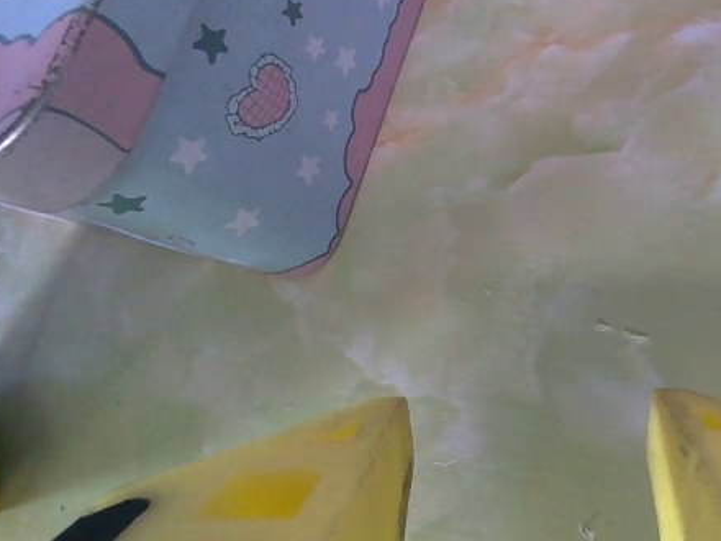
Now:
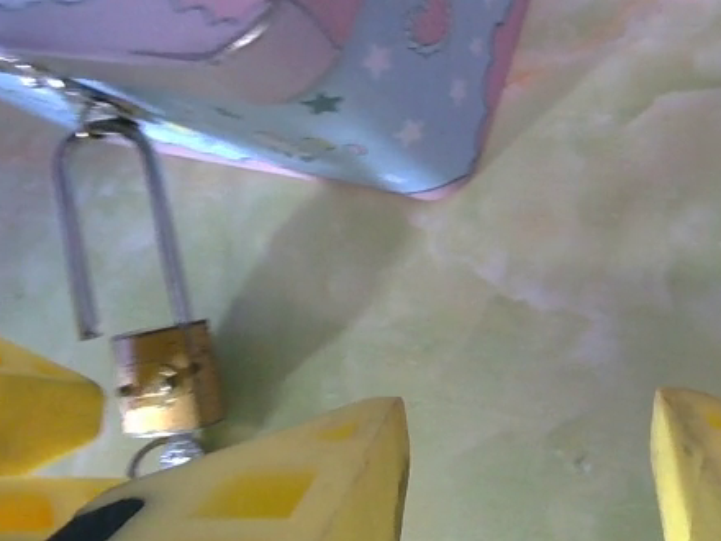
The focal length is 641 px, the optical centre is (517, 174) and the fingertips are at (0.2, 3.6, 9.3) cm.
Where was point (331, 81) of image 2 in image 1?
[127, 183]
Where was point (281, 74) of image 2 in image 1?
[51, 185]
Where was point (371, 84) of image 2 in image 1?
[184, 179]
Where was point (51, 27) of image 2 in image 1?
out of view
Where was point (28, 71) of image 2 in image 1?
out of view
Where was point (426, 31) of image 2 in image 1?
[260, 113]
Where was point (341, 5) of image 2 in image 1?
[127, 104]
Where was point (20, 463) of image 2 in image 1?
out of view
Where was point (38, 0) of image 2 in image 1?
out of view
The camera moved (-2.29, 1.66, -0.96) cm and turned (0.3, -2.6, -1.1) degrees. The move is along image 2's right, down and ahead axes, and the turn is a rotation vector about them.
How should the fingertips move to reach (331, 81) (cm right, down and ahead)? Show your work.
Match in image 1: (127, 183)
Lens distortion: small
Corrected for the turn = (127, 183) rotated by (-0.3, 2.6, 1.1) degrees = (166, 179)
Disparity in x = 166 - 331 = -165 px
Pixels from centre = 166 - 517 = -351 px
Depth = (focal length × move right - pixels from centre × move ahead) / disparity = (641 × (-2.29) - (-351) × (-0.96)) / (-165) = (-1467.89 - 336.96) / (-165) = -1804.85 / (-165) = 10.9 cm
Right of the camera = (x - centre x) × depth / focal length = (331 - 517) × 10.9 / 641 = -3.2 cm
Down from the camera = (y - centre y) × depth / focal length = (81 - 174) × 10.9 / 641 = -1.6 cm
From the fingertips = (right, down, depth) - fingertips = (-3.2, -1.6, 10.9) - (0.2, 3.6, 9.3) = (-3.4, -5.2, 1.6) cm
Between the fingers? no
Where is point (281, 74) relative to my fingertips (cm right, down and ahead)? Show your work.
Match in image 1: (51, 185)
Lens distortion: small
Corrected for the turn = (51, 185) rotated by (-0.3, 2.6, 1.1) degrees = (94, 180)
Disparity in x = 94 - 281 = -187 px
Pixels from centre = 94 - 517 = -423 px
Depth = (focal length × move right - pixels from centre × move ahead) / disparity = (641 × (-2.29) - (-423) × (-0.96)) / (-187) = (-1467.89 - 406.08) / (-187) = -1873.97 / (-187) = 10.0 cm
Right of the camera = (x - centre x) × depth / focal length = (281 - 517) × 10.0 / 641 = -3.7 cm
Down from the camera = (y - centre y) × depth / focal length = (74 - 174) × 10.0 / 641 = -1.6 cm
From the fingertips = (right, down, depth) - fingertips = (-3.7, -1.6, 10.0) - (0.2, 3.6, 9.3) = (-3.9, -5.2, 0.7) cm
Between the fingers? no
